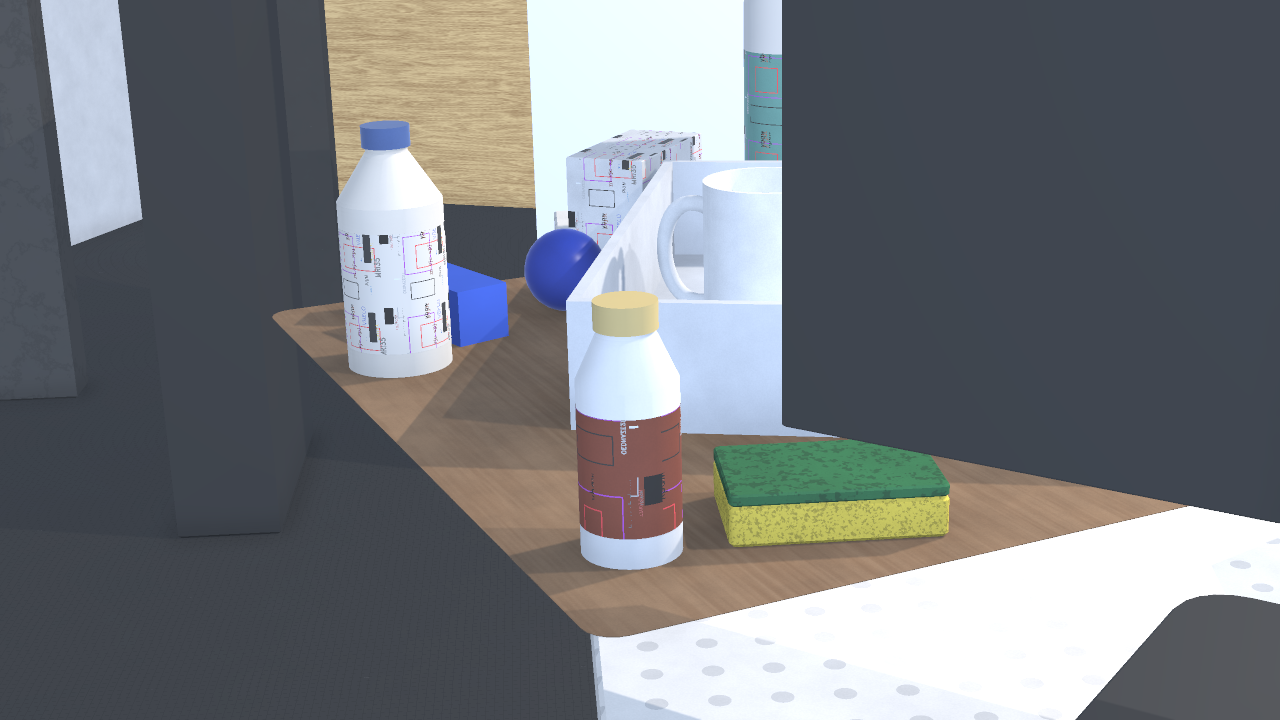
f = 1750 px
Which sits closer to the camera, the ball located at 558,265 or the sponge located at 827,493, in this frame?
the sponge
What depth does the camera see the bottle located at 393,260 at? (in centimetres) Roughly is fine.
106 centimetres
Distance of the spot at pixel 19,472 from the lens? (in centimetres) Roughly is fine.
271 centimetres
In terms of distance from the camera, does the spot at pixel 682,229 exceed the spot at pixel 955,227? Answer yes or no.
yes
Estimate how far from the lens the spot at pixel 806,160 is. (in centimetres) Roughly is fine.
70 centimetres
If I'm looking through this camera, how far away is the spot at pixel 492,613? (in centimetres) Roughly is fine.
219 centimetres
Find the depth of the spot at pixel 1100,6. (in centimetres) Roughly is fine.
62 centimetres
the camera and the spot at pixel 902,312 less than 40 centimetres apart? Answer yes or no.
no
